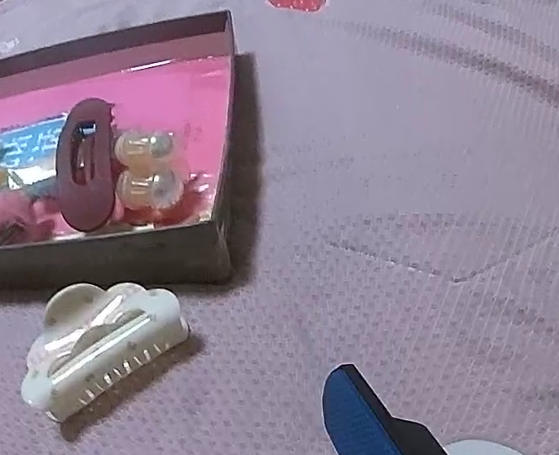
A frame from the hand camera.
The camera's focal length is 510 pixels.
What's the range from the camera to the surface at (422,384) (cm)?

I'd estimate 19.4 centimetres.

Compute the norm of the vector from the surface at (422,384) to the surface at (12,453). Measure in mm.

Somewhere around 176 millimetres.

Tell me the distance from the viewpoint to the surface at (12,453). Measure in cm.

Around 18.3 centimetres.

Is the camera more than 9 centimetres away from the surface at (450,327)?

yes

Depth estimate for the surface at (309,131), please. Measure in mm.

308 millimetres from the camera.

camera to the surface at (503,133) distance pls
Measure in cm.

Close to 28.8 centimetres.

